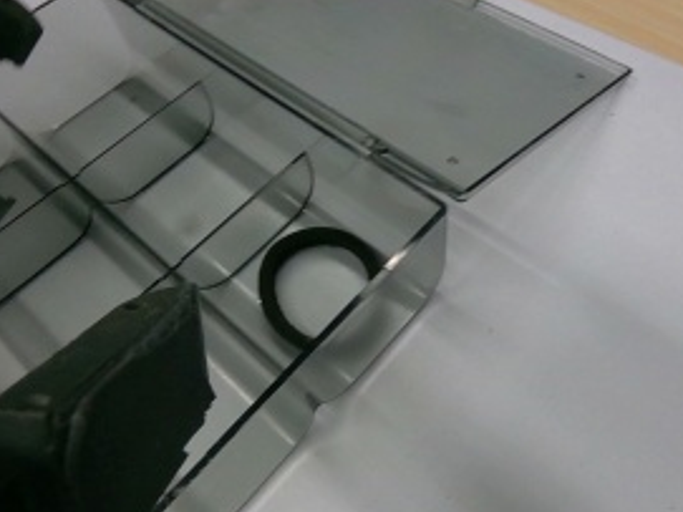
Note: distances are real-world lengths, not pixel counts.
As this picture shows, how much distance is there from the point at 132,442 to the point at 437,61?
216mm

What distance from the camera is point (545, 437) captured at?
0.513 feet

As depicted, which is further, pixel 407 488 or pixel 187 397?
pixel 407 488

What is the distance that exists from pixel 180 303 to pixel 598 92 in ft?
0.649

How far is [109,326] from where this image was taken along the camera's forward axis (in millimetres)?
78

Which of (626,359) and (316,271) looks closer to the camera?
(626,359)

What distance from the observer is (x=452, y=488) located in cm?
15.4

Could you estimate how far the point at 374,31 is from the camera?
260mm

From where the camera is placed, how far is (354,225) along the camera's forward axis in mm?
201

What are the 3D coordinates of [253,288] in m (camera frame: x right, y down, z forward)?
(-0.030, 0.012, 0.196)

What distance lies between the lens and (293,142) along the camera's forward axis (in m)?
0.228

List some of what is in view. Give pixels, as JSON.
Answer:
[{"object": "ring", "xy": [316, 286]}]

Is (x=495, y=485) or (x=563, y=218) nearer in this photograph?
(x=495, y=485)

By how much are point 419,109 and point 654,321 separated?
12.4cm

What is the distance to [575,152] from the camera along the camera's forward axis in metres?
0.206

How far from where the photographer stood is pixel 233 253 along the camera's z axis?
0.206 meters

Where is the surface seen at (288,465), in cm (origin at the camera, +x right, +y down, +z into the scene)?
(-1.6, 6.3, 16.6)

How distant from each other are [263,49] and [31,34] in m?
0.149
